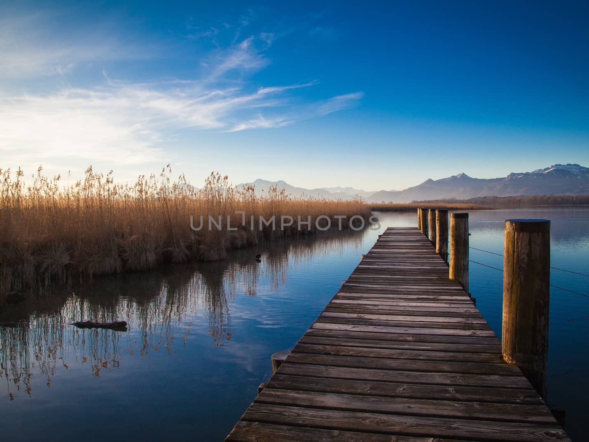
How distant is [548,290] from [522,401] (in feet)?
2.16

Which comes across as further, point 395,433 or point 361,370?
point 361,370

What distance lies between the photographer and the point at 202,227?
10.5m

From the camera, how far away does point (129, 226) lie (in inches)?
352

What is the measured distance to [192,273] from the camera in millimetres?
8224

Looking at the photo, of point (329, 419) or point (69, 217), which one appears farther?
point (69, 217)

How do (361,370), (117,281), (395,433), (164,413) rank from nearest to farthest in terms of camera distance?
(395,433), (361,370), (164,413), (117,281)

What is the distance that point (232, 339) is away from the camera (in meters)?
4.39

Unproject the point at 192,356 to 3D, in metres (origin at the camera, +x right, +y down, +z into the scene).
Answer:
(-1.09, 1.45, 3.87)

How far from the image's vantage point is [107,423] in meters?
2.67

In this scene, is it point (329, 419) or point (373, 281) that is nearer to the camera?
point (329, 419)

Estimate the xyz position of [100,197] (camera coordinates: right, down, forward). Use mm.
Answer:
(-4819, -583, 8940)

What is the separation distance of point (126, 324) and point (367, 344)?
349 cm

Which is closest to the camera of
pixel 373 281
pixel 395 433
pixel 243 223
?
pixel 395 433

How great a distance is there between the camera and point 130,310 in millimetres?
5402

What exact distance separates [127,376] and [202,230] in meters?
7.22

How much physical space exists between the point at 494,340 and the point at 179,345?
10.5 feet

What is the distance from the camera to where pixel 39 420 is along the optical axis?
8.81ft

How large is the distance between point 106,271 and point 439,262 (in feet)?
21.9

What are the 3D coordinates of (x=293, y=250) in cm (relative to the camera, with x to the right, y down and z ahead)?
(-5, 97, 1189)

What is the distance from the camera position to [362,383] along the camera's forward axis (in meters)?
2.10

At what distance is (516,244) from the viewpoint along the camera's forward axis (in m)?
2.27

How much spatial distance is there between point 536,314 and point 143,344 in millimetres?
3820
